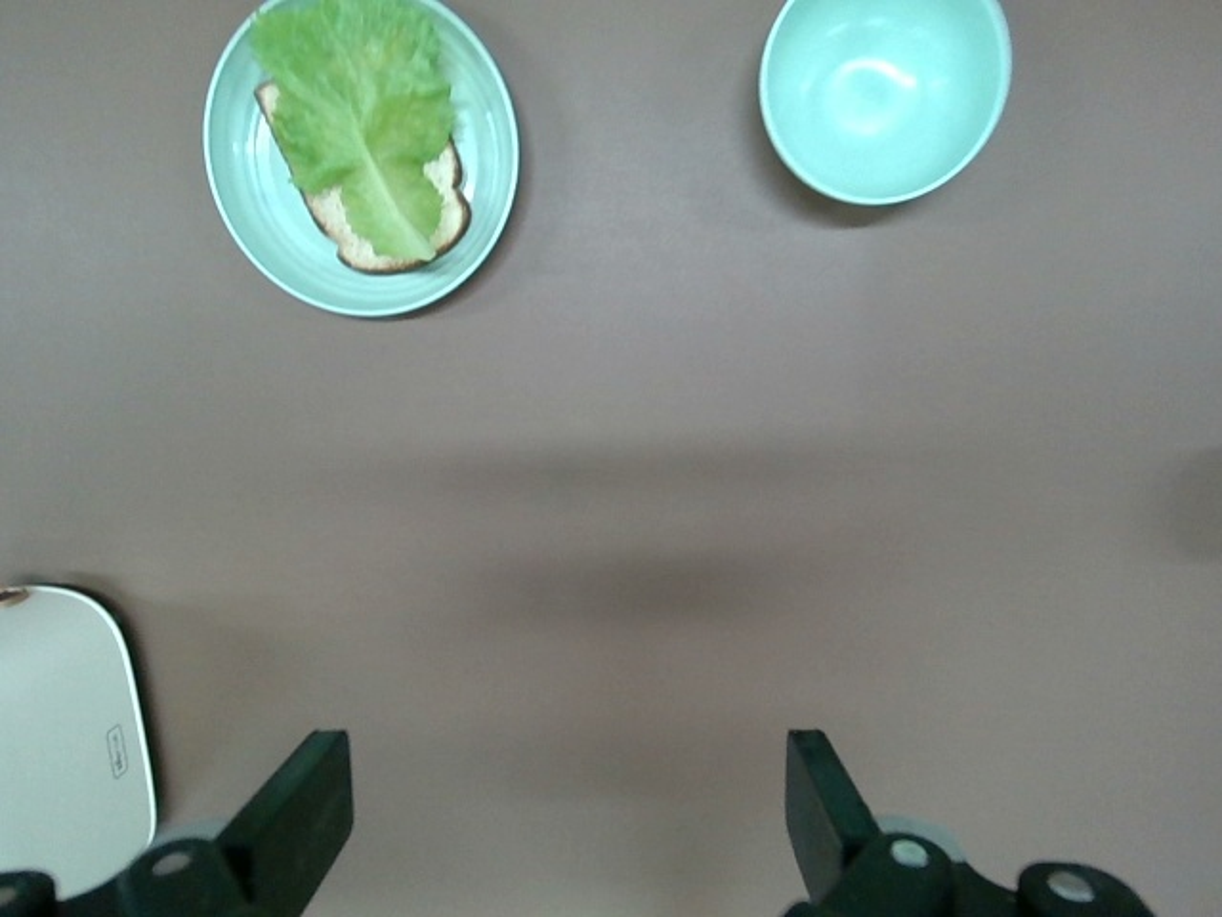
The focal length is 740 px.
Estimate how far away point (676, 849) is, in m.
0.57
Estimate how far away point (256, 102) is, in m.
0.47
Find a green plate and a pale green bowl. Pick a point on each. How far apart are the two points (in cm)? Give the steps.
Green plate: at (264, 214), depth ≈ 48.0 cm
Pale green bowl: at (884, 94), depth ≈ 44.9 cm
Difference in the image plane ≈ 39.9 cm
Depth difference = 48.0 - 44.9 = 3.1 cm
Straight-line distance = sqrt(difference in the image plane^2 + depth difference^2) = sqrt(39.9^2 + 3.1^2) = 40.0 cm
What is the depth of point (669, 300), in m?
0.49
